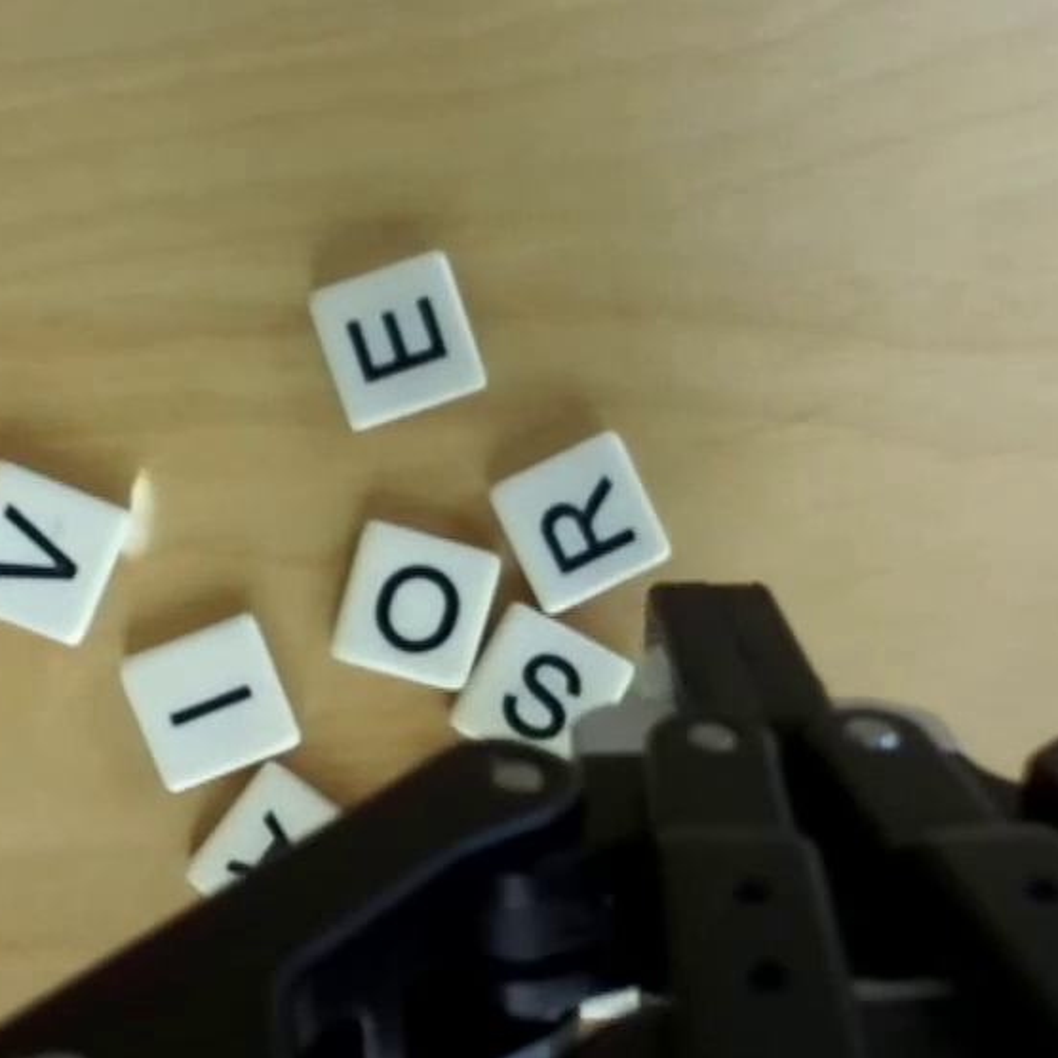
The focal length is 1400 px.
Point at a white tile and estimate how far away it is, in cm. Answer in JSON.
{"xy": [394, 333], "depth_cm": 17.9}
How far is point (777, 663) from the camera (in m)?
0.146
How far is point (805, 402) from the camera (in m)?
0.187
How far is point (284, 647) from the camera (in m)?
0.184
